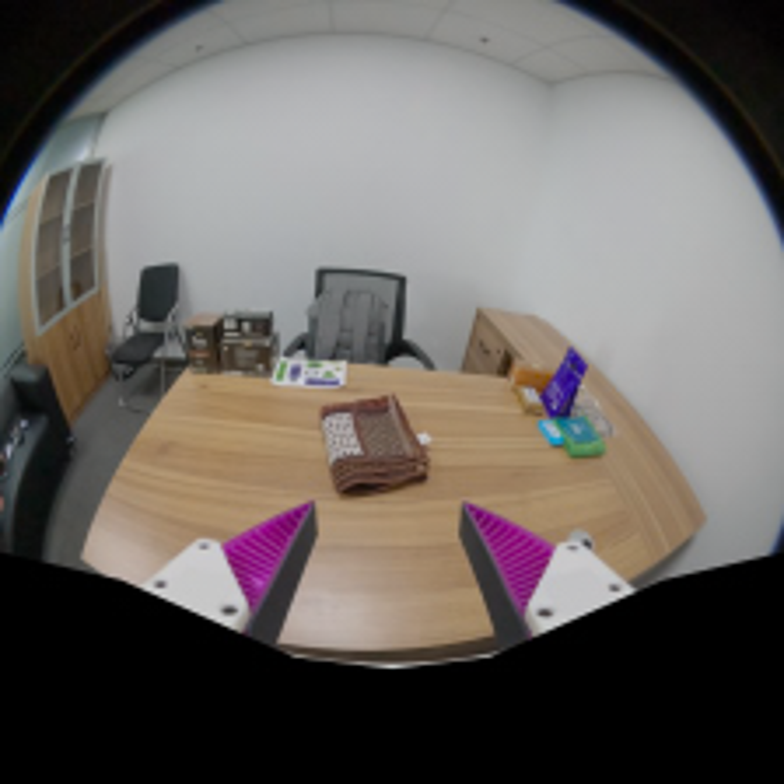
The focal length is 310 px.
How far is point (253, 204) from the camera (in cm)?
140.9
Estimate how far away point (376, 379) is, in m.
0.823
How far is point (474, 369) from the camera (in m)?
1.621
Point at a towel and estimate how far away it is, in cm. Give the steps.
Location: (372, 446)
Opposite edges: (327, 453), (413, 436)
Apparent span = sqrt((413 - 327)^2 + (453 - 436)^2) = 88 px
Actual span: about 16.7 cm
Distance = focal length * actual span / apparent span = 310 * 16.7 / 88 = 58.8 cm
